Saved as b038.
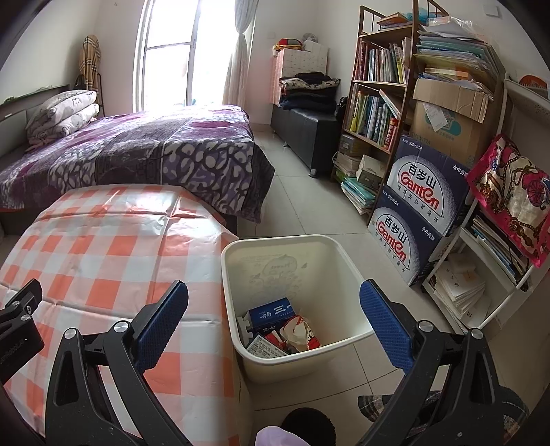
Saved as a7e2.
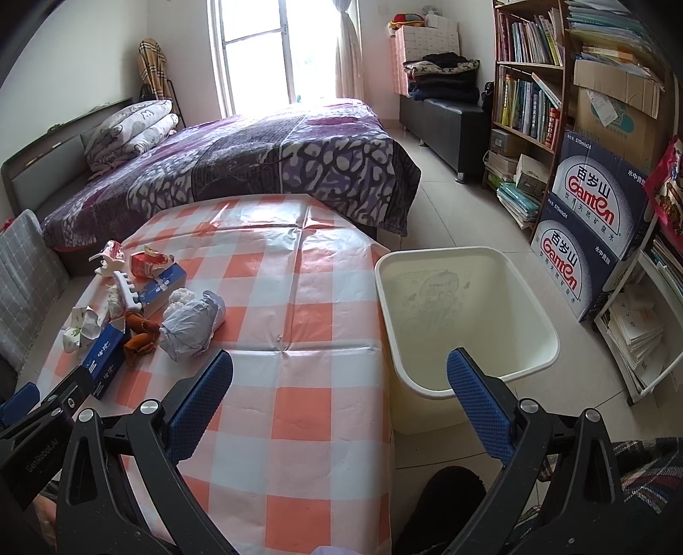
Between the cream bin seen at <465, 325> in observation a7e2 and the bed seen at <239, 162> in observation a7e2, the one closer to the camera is the cream bin.
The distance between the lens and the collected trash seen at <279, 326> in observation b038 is 45.5 centimeters.
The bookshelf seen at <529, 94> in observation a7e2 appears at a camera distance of 63.8 centimeters.
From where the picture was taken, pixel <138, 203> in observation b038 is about 42.8 centimeters away.
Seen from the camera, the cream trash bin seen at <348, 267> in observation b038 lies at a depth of 36.2 centimeters.
